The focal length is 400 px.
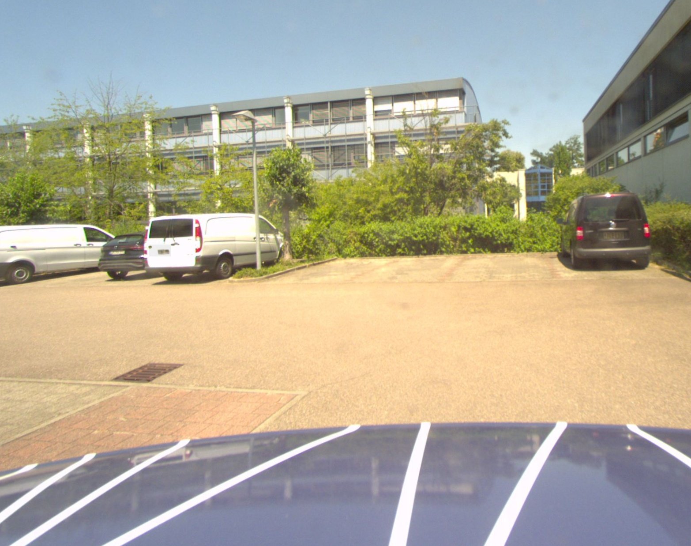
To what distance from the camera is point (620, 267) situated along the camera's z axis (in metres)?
8.70

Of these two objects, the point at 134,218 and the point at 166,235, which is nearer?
the point at 166,235

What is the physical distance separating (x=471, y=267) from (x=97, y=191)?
26866 millimetres

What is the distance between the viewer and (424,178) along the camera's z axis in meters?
14.0

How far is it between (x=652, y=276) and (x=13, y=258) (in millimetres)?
18508

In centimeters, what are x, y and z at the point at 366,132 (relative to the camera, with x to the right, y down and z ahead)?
(150, -947, 2645)

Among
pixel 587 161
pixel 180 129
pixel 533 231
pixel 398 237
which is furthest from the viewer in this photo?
pixel 180 129

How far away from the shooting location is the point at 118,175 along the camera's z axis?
2569 cm

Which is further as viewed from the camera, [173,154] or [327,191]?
[173,154]

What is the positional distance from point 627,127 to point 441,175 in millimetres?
14251

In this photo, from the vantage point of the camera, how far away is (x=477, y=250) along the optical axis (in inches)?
544

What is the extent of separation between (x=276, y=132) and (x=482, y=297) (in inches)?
990

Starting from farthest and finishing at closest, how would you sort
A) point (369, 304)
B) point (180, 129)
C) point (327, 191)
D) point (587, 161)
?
1. point (180, 129)
2. point (587, 161)
3. point (327, 191)
4. point (369, 304)

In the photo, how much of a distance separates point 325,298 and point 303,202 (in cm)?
506

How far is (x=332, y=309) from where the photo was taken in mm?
7992

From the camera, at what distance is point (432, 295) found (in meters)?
8.17

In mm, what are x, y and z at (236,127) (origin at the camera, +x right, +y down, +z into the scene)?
(-7467, -10356, 29647)

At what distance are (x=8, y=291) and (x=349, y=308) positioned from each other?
11995mm

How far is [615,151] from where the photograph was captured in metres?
21.5

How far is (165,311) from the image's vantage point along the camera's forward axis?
932cm

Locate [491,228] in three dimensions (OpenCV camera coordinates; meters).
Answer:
(5.06, -1.48, 13.09)

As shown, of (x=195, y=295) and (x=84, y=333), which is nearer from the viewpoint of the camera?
(x=84, y=333)

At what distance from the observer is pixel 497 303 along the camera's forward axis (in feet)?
23.4
